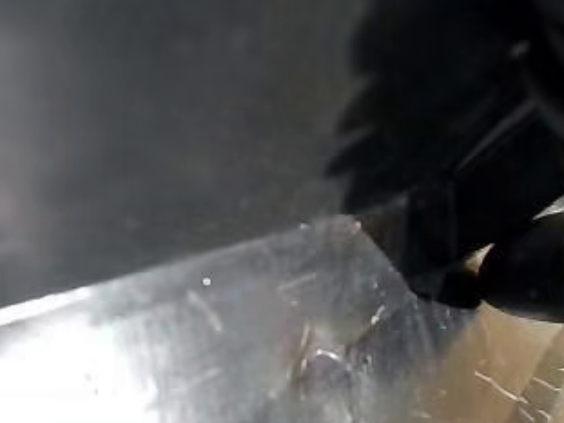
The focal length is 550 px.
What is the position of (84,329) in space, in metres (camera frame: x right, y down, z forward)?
(-0.036, 0.022, 0.100)

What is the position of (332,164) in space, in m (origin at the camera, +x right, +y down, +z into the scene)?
(0.011, -0.010, 0.123)

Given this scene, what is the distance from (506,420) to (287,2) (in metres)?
0.099

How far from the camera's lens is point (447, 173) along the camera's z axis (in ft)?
0.476

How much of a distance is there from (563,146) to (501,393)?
0.065 m

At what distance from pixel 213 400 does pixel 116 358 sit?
0.069 ft

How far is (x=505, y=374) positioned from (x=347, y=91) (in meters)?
0.074

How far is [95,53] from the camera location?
0.074 meters

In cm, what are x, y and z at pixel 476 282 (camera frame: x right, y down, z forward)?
(4.9, 1.8, 13.7)

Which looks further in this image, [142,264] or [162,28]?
[142,264]

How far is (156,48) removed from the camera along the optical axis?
7.7 cm

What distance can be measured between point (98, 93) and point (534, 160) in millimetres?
86

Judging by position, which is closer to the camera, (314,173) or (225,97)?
(225,97)

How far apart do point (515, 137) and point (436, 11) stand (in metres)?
0.045

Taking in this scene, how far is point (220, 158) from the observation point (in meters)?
0.102

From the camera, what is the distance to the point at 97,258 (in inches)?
4.07

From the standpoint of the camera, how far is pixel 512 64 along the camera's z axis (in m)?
0.114

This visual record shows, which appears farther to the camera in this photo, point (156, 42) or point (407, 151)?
point (407, 151)

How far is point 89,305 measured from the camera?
0.103 m

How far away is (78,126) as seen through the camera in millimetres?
81

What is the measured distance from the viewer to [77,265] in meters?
0.102
